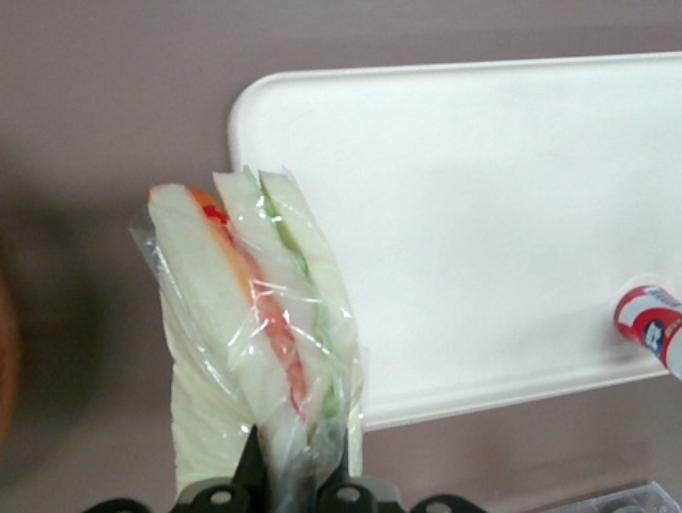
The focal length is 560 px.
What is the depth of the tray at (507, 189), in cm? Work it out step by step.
Real size ≈ 27.4 cm
Edge pixels: (486, 63), (504, 405)
Size in the image = √((504 - 486)² + (405 - 63)²) = 342 px
Distance = focal length × real size / size in the image = 560 × 27.4 / 342 = 44.9 cm
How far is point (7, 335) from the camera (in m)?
0.316
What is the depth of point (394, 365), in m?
0.436
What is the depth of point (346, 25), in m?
0.351
